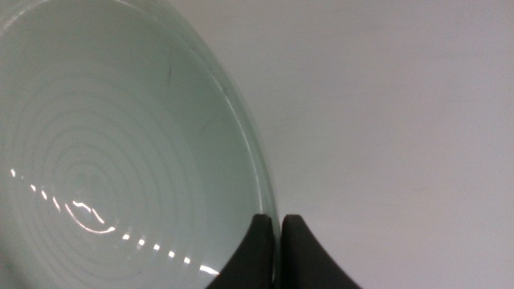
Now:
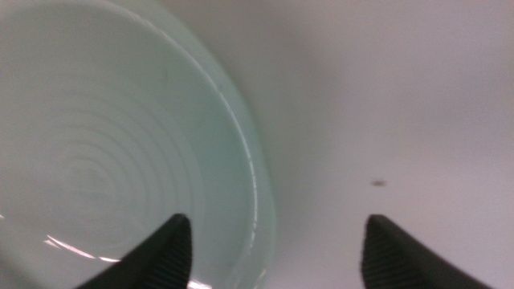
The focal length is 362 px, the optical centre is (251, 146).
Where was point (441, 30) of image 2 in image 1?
[266, 114]
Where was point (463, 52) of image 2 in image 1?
[282, 126]
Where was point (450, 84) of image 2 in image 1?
[281, 147]
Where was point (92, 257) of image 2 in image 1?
out of view
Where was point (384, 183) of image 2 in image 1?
hidden
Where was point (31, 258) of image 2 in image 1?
out of view
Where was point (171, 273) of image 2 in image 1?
on the gripper
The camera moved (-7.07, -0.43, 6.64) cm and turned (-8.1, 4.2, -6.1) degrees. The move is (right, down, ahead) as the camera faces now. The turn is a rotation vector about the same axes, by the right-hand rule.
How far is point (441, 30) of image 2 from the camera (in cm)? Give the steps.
Match in image 1: (266, 114)
Lens distortion: small
Corrected for the turn = (266, 114) rotated by (8.1, -4.2, 6.1) degrees = (246, 62)
Shift in x = 246 - 441 = -195 px
Pixels from centre = 246 - 251 = -5 px
Depth = (focal length * move right - pixels from centre * move ahead) / shift = (362 * (-7.07) - (-5) * 6.64) / (-195) = (-2559.34 - (-33.2)) / (-195) = -2526.14 / (-195) = 13.0 cm
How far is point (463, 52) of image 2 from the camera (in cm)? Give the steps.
Match in image 1: (282, 126)
Lens distortion: small
Corrected for the turn = (282, 126) rotated by (8.1, -4.2, 6.1) degrees = (260, 76)
Shift in x = 260 - 463 = -203 px
Pixels from centre = 260 - 251 = 9 px
Depth = (focal length * move right - pixels from centre * move ahead) / shift = (362 * (-7.07) - 9 * 6.64) / (-203) = (-2559.34 - 59.76) / (-203) = -2619.1 / (-203) = 12.9 cm
